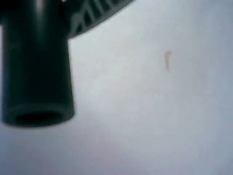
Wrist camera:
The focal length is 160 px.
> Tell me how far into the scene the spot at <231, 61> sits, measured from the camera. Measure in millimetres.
148 mm.
